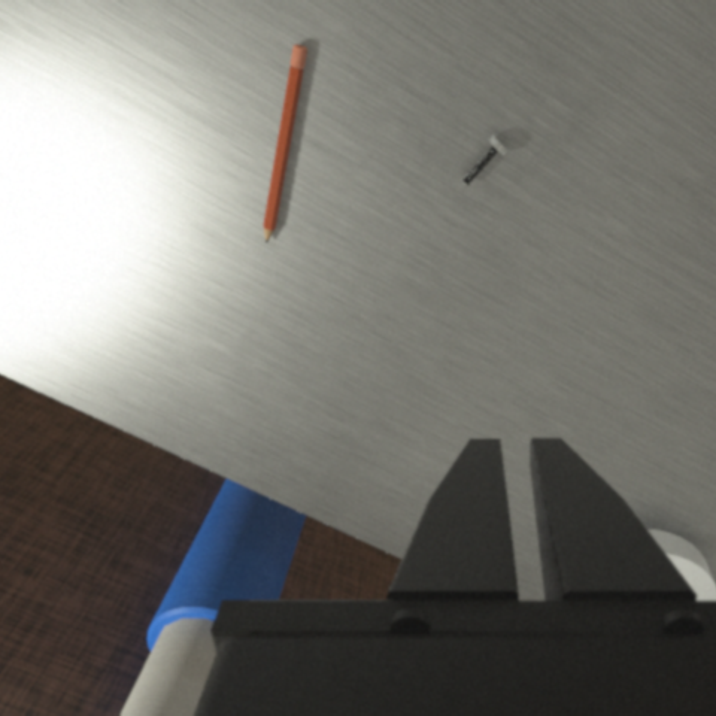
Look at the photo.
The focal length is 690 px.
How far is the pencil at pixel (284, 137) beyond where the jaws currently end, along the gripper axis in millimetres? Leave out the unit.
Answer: 274
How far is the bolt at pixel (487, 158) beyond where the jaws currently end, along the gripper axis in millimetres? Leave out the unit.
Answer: 271
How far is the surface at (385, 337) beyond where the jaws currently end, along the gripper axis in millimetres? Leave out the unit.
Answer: 279
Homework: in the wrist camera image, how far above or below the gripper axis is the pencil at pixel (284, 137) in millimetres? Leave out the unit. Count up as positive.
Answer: +9
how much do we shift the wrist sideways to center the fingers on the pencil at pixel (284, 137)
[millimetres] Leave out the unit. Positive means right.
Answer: -107
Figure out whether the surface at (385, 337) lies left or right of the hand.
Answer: left
